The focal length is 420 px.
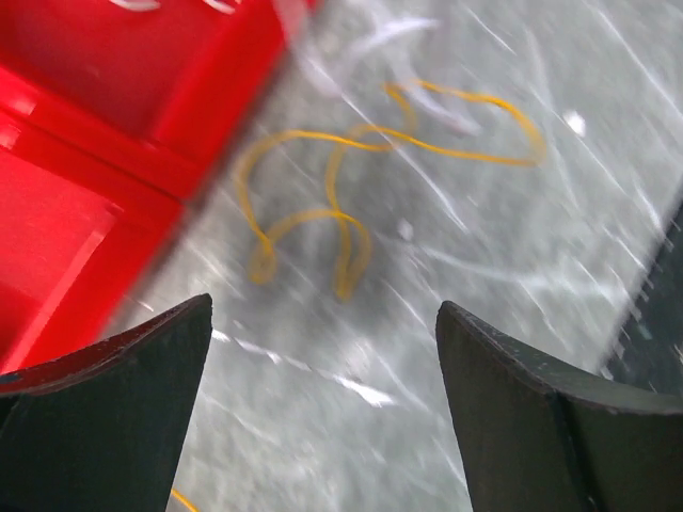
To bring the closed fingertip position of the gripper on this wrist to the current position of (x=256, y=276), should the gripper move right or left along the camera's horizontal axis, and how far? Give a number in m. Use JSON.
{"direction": "left", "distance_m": 0.035}

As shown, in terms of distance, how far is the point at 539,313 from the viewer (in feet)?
0.738

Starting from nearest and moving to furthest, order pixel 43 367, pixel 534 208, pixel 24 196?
pixel 43 367 → pixel 24 196 → pixel 534 208

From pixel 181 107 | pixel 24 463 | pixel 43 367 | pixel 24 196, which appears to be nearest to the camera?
pixel 24 463

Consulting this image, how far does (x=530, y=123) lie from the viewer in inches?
8.48

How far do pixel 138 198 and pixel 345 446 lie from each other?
0.520ft

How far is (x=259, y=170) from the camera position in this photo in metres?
0.203

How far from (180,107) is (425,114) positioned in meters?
0.117

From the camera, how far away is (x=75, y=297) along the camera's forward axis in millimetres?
159

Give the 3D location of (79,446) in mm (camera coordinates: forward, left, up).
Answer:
(75, 47, -34)

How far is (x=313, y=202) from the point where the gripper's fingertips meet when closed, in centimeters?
7.4

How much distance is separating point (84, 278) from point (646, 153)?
0.915 ft

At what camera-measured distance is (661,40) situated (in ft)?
0.718

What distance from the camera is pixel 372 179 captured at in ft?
0.687

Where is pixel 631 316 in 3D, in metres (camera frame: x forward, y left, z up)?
(0.230, -0.162, -0.032)

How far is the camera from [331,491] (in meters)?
0.222

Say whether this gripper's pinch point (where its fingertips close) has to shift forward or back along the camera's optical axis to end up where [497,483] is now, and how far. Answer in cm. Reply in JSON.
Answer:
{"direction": "back", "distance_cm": 5.8}

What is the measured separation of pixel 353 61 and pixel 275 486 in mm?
221

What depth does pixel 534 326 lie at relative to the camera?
22.5 centimetres

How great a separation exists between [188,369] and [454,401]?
8.1 centimetres

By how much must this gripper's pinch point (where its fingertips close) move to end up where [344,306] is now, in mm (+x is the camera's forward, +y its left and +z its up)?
(64, -8, -7)

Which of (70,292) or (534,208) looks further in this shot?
(534,208)

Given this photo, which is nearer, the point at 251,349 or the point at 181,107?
the point at 181,107

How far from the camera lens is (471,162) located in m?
0.214

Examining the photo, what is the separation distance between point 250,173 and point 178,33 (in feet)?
0.233

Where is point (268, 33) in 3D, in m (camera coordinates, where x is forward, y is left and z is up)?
(0.164, 0.028, 0.089)

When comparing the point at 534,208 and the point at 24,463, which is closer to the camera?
the point at 24,463
